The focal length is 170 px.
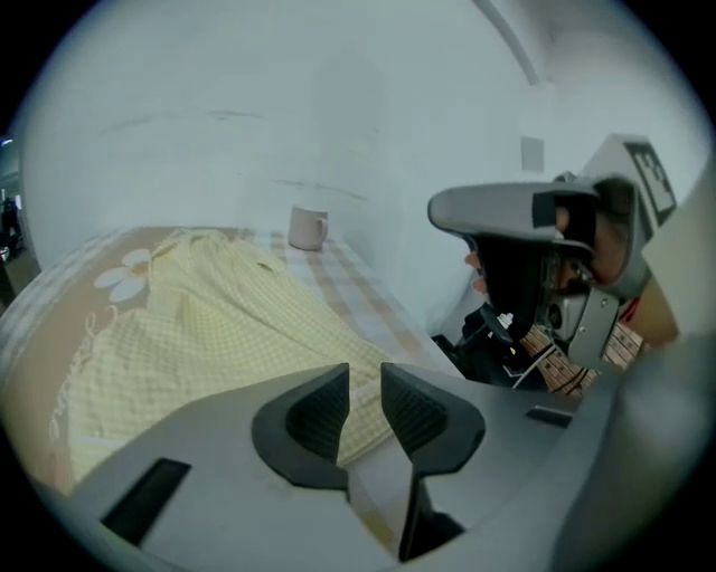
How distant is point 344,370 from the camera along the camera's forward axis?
3.89 inches

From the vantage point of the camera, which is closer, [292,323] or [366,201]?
[292,323]

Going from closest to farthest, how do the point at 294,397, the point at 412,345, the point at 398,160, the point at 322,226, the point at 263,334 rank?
the point at 294,397 < the point at 263,334 < the point at 412,345 < the point at 322,226 < the point at 398,160

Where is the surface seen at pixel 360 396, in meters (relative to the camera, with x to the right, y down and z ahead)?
(-0.001, 0.098, 0.131)

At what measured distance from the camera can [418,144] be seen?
0.445 metres

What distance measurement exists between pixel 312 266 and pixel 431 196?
53.6cm

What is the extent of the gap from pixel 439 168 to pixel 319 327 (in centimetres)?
67.4

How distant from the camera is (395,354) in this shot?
187 mm

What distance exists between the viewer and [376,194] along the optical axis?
0.492m

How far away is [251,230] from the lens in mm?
382

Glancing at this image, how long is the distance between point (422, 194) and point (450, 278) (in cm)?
56.4

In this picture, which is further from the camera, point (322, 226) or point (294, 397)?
point (322, 226)

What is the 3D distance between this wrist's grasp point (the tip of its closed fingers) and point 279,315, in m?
0.127

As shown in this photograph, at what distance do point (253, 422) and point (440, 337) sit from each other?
151.2 centimetres

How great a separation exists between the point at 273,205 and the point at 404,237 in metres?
0.461

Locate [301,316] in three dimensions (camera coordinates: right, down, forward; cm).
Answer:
(-7.1, 3.9, 19.3)

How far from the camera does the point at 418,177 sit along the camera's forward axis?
513mm

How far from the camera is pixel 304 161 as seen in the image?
0.364 m

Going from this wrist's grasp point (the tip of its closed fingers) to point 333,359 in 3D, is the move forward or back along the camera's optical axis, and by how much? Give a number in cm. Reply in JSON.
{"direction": "forward", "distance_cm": 4.7}

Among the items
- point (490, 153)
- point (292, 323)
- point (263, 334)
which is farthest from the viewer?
point (490, 153)

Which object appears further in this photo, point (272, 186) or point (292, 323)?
point (272, 186)

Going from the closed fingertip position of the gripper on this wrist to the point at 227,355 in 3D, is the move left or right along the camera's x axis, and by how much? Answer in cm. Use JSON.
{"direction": "left", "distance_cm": 12.5}

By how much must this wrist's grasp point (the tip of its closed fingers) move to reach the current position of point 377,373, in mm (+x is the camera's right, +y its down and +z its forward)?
(8, 34, 43)

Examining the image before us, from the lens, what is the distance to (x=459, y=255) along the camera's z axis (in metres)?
0.851

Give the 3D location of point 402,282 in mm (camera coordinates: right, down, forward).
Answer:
(186, -10, 757)

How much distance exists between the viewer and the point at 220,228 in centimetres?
34.9

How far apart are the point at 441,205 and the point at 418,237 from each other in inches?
24.05
